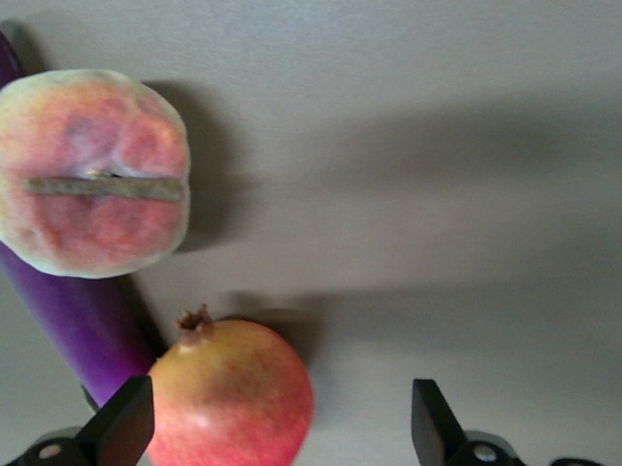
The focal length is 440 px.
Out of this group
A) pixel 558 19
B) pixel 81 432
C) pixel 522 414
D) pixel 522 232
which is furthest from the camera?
pixel 522 414

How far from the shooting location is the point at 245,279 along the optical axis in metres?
0.22

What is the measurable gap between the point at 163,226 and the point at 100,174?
27 mm

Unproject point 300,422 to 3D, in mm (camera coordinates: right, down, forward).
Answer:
(-4, 80, 185)

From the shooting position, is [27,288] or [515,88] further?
[27,288]

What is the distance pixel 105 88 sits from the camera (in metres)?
0.14

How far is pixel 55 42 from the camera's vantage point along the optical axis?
191mm

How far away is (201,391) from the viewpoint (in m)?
0.17

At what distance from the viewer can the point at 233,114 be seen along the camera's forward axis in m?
0.19

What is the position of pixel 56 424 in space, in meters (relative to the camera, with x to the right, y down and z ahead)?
(-0.163, 0.123, 0.281)

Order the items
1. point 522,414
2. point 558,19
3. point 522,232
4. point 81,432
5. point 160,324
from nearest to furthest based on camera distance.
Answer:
point 81,432 < point 558,19 < point 522,232 < point 522,414 < point 160,324

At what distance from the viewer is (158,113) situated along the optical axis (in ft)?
0.50

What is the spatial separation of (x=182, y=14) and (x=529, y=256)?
0.18 m

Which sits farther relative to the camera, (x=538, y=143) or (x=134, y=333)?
(x=134, y=333)

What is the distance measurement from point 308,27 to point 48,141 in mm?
103

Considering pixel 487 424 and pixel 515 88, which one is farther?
pixel 487 424

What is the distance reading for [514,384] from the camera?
0.691 feet

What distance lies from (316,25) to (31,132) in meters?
0.11

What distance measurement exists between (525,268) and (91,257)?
173 millimetres

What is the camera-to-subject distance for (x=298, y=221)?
0.20m

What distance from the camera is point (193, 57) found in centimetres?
18.5

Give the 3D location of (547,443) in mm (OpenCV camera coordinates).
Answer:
(118, 105, 217)

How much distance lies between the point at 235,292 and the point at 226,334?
34 mm
